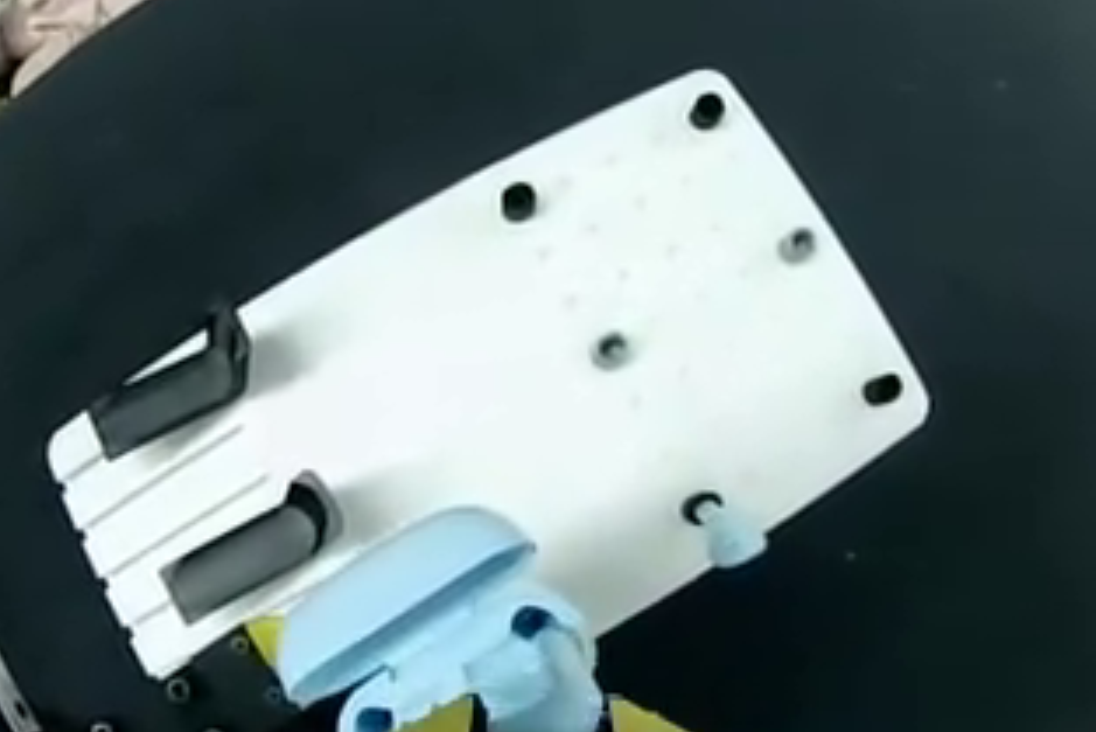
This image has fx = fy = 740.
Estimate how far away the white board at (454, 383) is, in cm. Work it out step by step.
Physical size ~ 15.7 cm
Edges: (369, 232), (592, 629)
Size in the image = sqrt((592 - 369)**2 + (629 - 232)**2) = 455 px
Depth = focal length * physical size / size in the image = 740 * 15.7 / 455 = 25.5 cm
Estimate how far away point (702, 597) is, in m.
0.249
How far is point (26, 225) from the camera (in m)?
0.254
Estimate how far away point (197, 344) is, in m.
0.249
